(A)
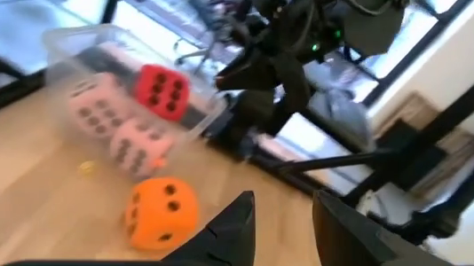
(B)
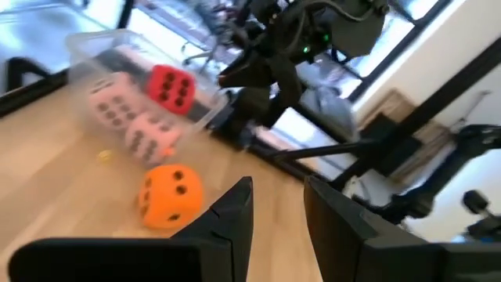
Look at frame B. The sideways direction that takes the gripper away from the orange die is right.
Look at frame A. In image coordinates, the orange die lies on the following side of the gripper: left.
